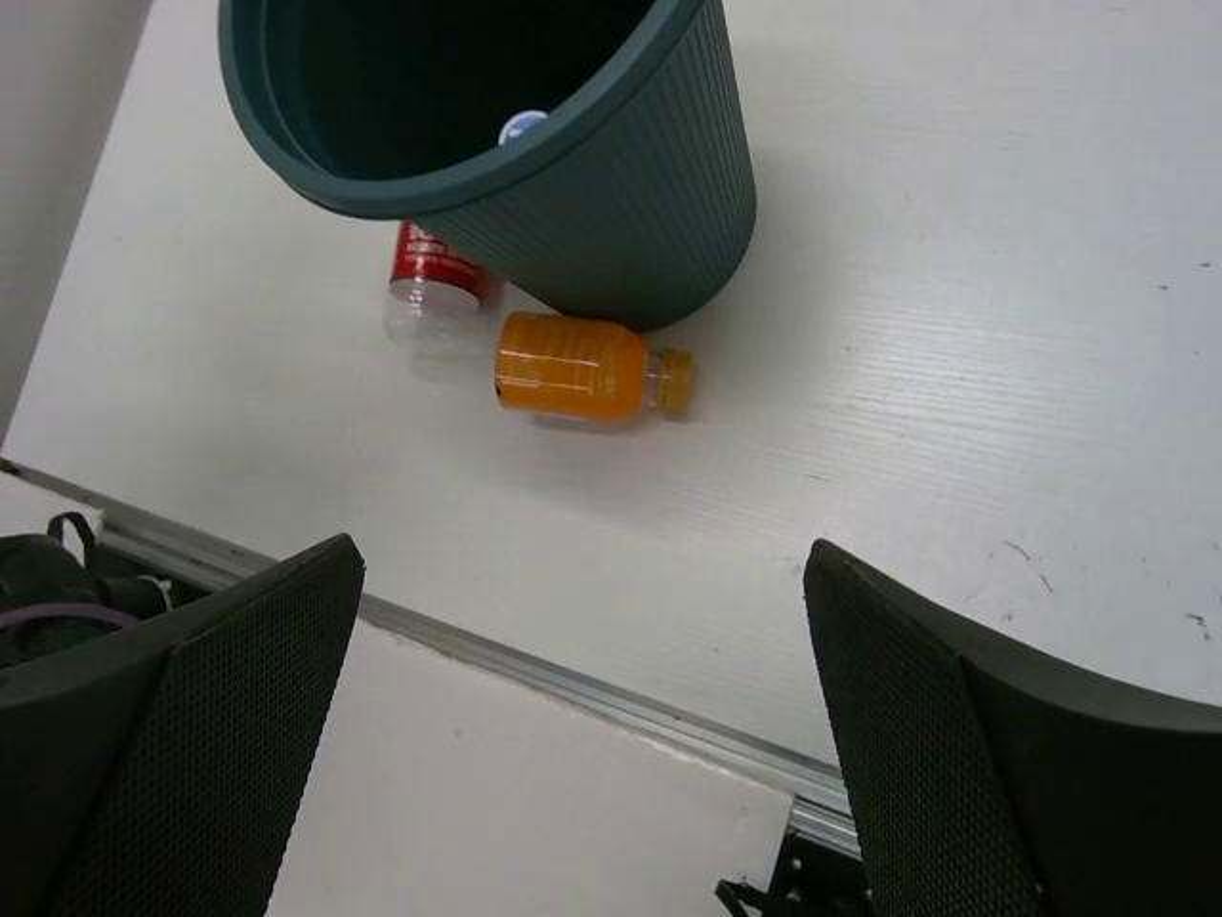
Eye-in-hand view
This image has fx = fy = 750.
Estimate the physical length of the orange bottle at (573, 367) from the picture. (Unit: m)
approx. 0.120 meters
Camera distance of the orange bottle at (573, 367) (m)?
approx. 0.440 meters
Is the orange bottle at (573, 367)'s width under 0.046 meters? Yes or no?
no
Ranking the bin at (629, 190) and the metal rail at (573, 669) by distance from the camera, which comes out farther?
the metal rail
